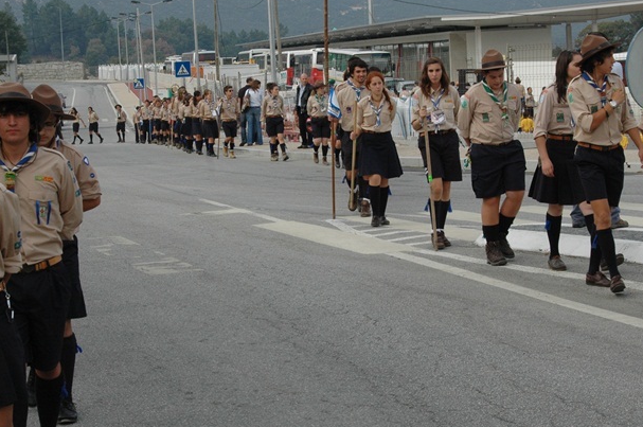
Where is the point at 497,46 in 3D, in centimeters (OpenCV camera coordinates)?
(899, -856, 5854)

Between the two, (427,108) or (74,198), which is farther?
(427,108)

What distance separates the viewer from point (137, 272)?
11.3 m

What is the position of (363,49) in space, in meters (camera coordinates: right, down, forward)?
(2.50, -9.71, 67.56)

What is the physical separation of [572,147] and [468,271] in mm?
1465

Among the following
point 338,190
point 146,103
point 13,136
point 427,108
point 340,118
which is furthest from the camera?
point 146,103

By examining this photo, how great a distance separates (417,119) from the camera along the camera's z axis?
40.2 feet

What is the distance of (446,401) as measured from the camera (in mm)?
6464

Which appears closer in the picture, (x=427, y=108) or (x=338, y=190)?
(x=427, y=108)

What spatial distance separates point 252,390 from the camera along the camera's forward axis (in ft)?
22.5

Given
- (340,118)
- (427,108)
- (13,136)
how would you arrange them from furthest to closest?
(340,118) > (427,108) > (13,136)

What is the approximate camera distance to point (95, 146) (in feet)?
149

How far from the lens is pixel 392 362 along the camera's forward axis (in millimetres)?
7355

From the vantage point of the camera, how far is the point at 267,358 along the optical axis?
24.9 feet

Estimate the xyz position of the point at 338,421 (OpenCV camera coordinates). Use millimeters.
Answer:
(92, 1122, 6169)

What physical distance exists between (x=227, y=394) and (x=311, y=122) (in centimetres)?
1983

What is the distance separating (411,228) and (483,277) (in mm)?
3705

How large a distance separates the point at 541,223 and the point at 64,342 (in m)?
8.37

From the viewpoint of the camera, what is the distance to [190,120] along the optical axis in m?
37.2

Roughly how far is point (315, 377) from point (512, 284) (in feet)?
10.7

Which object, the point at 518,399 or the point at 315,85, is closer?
the point at 518,399

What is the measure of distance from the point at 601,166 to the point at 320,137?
57.0 feet

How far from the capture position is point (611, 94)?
931 cm
